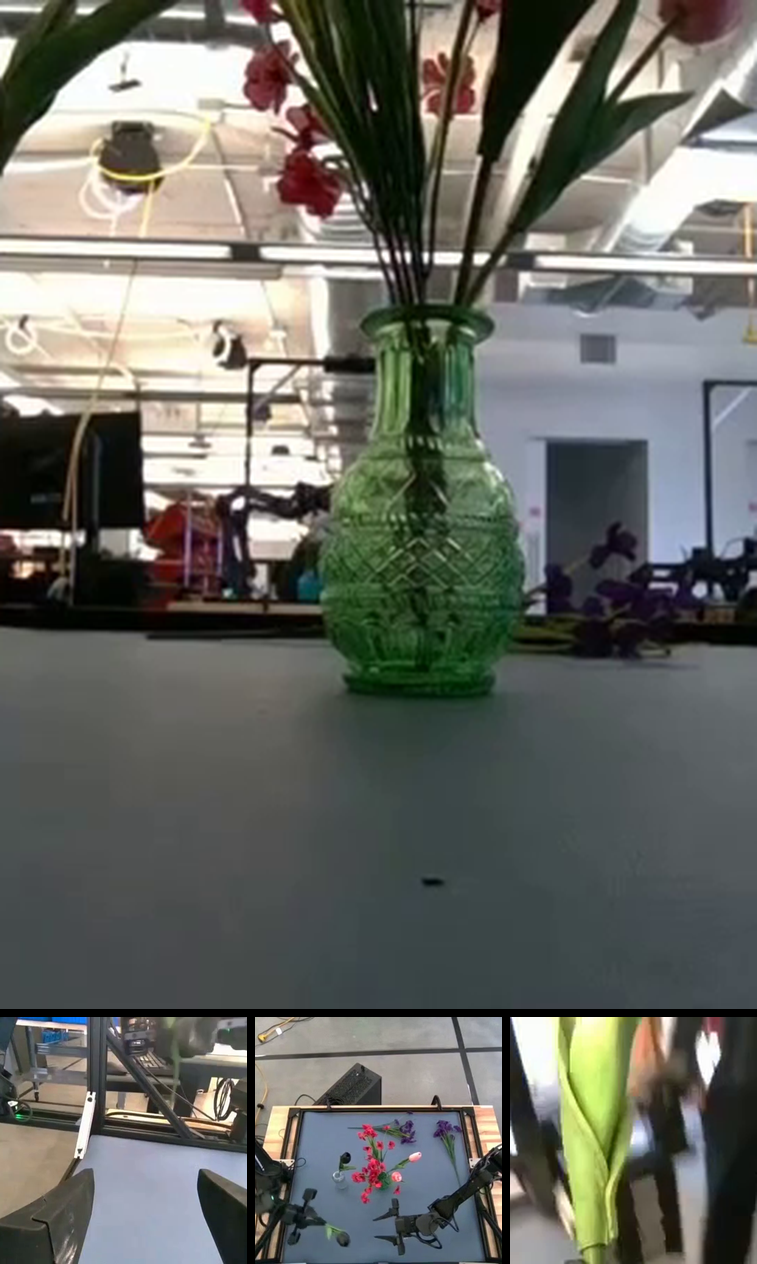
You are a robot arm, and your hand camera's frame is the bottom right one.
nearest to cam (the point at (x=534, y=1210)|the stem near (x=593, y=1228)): The stem near (x=593, y=1228)
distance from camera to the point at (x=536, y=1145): 728 millimetres
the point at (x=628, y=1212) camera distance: 820 millimetres
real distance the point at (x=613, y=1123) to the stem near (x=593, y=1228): 23 millimetres
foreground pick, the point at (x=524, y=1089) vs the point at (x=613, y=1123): The point at (x=613, y=1123)
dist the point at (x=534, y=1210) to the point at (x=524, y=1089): 189 millimetres
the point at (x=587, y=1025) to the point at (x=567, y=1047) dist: 8 millimetres
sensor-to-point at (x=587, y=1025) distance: 108 millimetres
